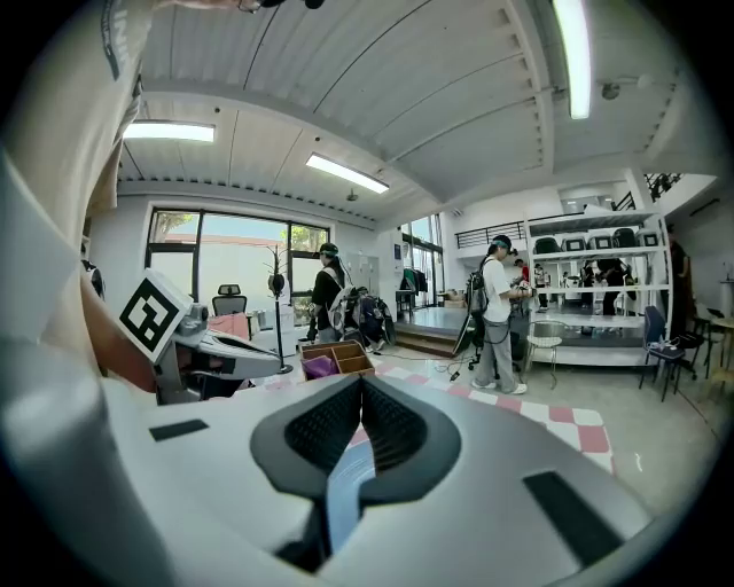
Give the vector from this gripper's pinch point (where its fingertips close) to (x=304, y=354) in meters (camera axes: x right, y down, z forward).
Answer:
(-0.177, 0.146, 0.384)

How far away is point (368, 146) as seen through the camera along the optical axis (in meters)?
1.728

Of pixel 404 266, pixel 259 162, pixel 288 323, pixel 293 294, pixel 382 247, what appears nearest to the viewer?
pixel 259 162

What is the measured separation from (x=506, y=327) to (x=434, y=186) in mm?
2589

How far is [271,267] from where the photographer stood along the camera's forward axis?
3.184 m

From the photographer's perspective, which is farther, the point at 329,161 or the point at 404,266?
the point at 404,266

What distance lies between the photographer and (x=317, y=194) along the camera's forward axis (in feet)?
9.635

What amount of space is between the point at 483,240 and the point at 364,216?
4419mm

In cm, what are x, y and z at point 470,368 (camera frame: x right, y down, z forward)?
(136.6, 102.9, 192.2)

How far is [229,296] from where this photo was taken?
220.8 cm

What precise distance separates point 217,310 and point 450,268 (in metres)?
6.383

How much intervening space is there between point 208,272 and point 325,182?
8.442 ft

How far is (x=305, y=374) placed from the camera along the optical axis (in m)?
0.410

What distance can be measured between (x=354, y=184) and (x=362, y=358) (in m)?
2.982

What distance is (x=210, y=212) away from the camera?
92.16 inches

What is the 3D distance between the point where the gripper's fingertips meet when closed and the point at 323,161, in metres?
2.153

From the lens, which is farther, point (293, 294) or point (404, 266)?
point (404, 266)

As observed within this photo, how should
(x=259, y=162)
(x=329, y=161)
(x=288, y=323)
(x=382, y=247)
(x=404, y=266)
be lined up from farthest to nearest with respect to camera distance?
(x=404, y=266) > (x=382, y=247) > (x=288, y=323) > (x=259, y=162) > (x=329, y=161)

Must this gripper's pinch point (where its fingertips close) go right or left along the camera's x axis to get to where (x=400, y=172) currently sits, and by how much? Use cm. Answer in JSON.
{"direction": "right", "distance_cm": 50.1}

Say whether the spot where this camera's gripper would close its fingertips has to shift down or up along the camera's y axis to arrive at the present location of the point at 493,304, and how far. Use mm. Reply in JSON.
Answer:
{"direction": "down", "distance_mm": 88}

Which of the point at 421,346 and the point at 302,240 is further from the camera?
the point at 302,240

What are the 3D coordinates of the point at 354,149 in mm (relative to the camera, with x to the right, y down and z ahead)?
(-116, -1594, 1657)

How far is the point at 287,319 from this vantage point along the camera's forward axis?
8.924ft

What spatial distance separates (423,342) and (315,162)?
3.136 m

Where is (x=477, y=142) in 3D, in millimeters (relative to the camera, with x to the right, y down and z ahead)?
(1431, -1867, 1568)

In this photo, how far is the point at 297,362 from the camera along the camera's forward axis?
8.120ft

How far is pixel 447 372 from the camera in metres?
1.996
